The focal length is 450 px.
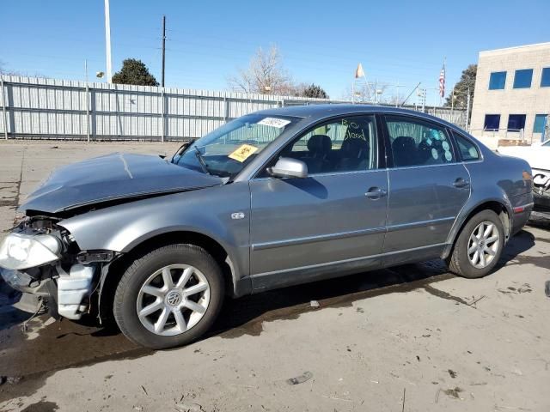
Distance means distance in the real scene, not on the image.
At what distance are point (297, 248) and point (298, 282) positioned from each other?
12.7 inches

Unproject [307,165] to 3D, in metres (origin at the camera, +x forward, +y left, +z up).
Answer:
(3.62, -0.26, 0.33)

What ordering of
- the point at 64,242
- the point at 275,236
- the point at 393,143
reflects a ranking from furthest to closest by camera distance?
1. the point at 393,143
2. the point at 275,236
3. the point at 64,242

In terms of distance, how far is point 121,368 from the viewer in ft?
9.74

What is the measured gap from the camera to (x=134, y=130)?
22.3 m

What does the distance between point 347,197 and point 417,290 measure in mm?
1449

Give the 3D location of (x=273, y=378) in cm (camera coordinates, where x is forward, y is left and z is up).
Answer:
(290, 1, -111)

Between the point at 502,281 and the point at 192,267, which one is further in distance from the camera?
the point at 502,281

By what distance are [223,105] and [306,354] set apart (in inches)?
872

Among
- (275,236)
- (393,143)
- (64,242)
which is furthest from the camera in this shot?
(393,143)

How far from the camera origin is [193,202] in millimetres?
3117

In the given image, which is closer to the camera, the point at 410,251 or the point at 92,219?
the point at 92,219

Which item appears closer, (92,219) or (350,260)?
(92,219)

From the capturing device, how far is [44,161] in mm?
12914

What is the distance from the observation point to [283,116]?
3943 millimetres

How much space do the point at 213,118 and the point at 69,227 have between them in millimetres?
21919

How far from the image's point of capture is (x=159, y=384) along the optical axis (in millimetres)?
2797

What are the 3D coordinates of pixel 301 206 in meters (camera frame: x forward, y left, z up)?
(3.44, -0.20, 0.00)

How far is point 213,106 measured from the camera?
23969mm

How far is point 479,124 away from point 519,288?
3995 cm

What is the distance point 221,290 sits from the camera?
3299 mm

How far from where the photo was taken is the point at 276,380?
2.89 meters

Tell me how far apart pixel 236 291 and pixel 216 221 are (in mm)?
595
